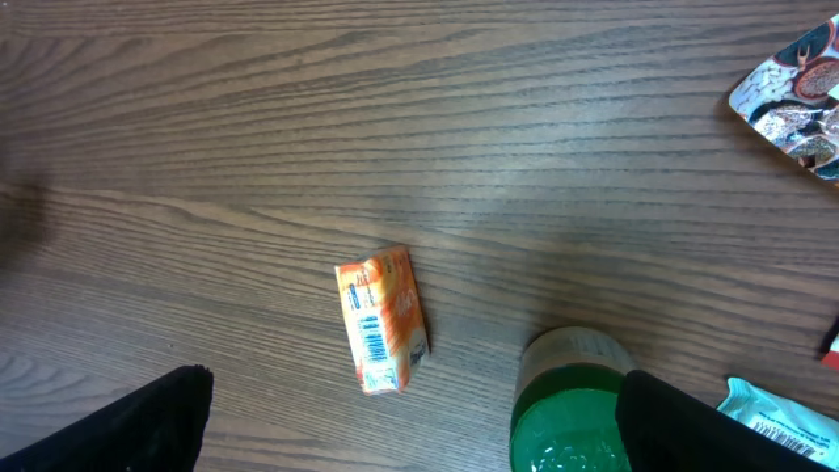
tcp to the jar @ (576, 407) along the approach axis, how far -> Along the gripper's pointing direction, the jar @ (576, 407) lies ahead of the fingertips by 2 inches.
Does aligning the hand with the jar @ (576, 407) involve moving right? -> Yes
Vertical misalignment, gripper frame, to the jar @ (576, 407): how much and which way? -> Looking through the wrist camera, the vertical separation between the gripper's forward line and the jar @ (576, 407) is 2 inches down.
